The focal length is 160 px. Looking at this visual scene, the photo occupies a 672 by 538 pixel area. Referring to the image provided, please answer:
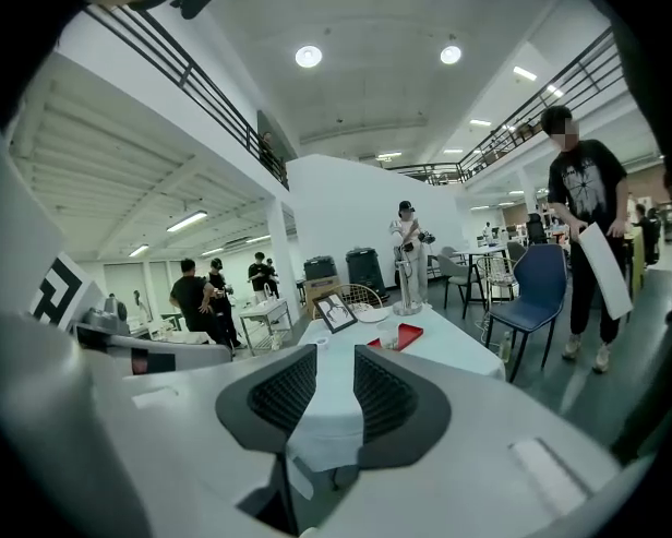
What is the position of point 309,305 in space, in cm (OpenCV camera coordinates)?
(-46.4, 62.5, 281.1)

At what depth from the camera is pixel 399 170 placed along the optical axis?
4.536 meters

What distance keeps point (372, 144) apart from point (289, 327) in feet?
18.486

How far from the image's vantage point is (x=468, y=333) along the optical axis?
52.33 inches

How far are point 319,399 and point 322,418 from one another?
0.061m

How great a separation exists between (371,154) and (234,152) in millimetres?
4314

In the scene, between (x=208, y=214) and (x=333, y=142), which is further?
(x=333, y=142)

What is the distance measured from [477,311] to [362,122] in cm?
560.4

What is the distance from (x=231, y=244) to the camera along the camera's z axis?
16.635ft

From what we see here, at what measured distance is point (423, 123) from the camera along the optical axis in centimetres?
386.0

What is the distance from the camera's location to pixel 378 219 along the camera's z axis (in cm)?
336.9

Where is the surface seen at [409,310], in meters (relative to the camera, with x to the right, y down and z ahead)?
(0.343, 0.195, 0.720)

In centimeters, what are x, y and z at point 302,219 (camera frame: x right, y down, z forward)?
(-74.4, -109.5, 356.1)

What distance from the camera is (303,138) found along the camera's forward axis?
4.448 m

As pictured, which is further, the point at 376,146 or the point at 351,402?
the point at 376,146

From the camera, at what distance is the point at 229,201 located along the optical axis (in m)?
2.980

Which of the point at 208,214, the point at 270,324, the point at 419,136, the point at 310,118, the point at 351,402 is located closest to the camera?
the point at 351,402

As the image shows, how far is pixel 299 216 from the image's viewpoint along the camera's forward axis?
11.719 feet

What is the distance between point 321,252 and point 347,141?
3868 millimetres

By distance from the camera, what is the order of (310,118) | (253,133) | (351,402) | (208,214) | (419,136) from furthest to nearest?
1. (419,136)
2. (310,118)
3. (208,214)
4. (253,133)
5. (351,402)

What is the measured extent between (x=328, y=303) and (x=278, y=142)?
506.2 cm

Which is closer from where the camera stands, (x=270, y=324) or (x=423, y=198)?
(x=270, y=324)

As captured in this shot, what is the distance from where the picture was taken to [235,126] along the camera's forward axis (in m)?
1.852
